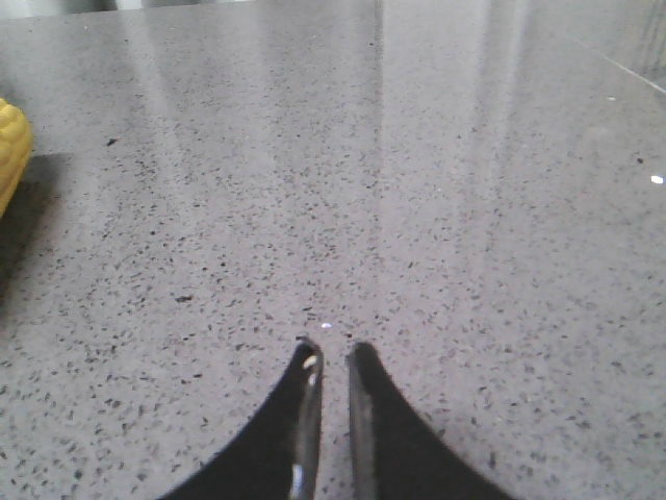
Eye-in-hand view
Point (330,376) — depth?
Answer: 6.4 inches
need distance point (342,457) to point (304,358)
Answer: 2.1 inches
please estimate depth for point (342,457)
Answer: 5.6 inches
